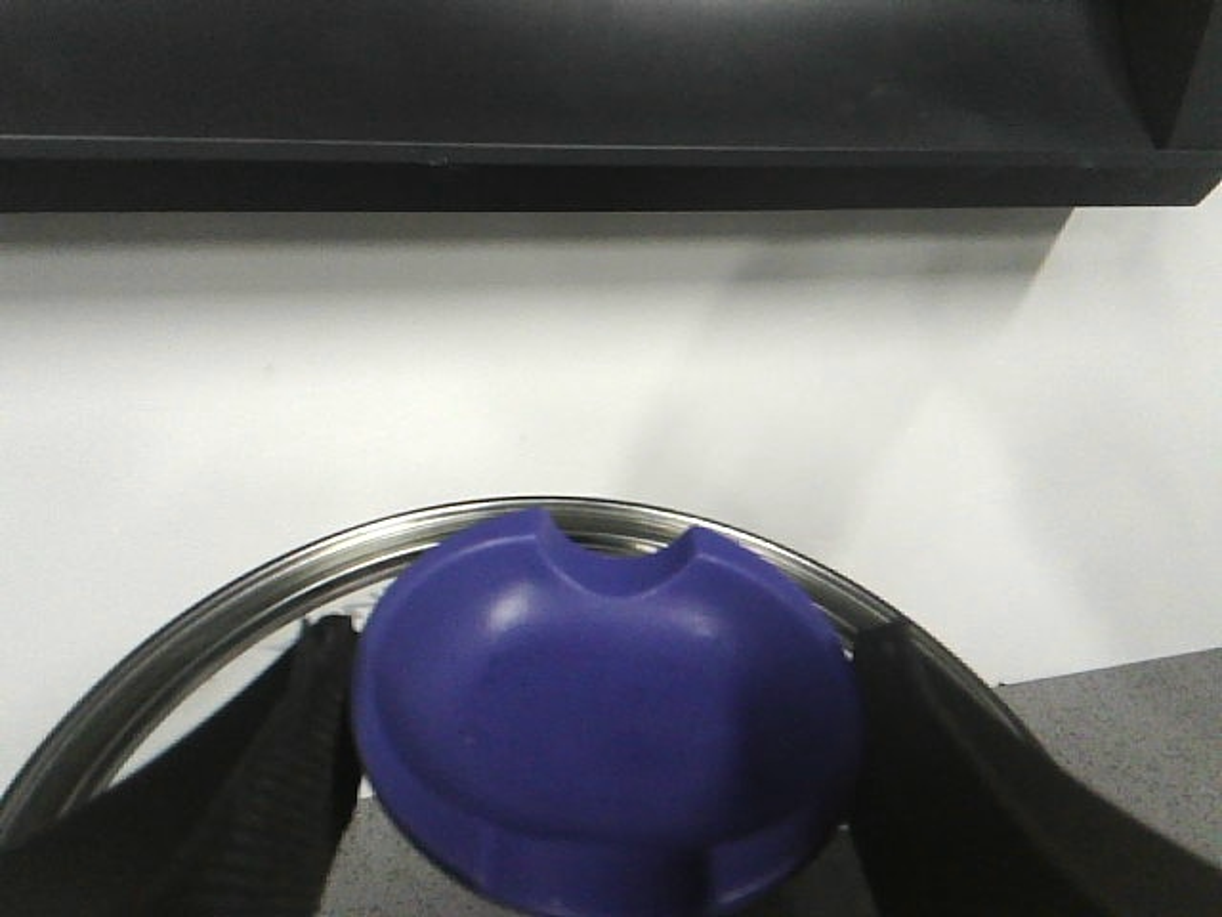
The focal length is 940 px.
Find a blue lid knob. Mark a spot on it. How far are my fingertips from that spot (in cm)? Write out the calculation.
Where the fingertips would meet: pixel (608, 688), depth: about 11.6 cm
Blue lid knob: pixel (600, 734), depth: about 11.7 cm
Forward = object depth - fingertip depth = 11.7 - 11.6 = 0.1 cm
Right of the fingertips: about -0.1 cm
Down from the fingertips: about 0.6 cm
Straight-line distance = sqrt(forward^2 + right^2 + down^2) = sqrt(0.1^2 + (-0.1)^2 + 0.6^2) = 0.6 cm
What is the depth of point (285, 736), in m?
0.094
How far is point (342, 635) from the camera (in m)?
0.112
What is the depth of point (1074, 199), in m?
0.380
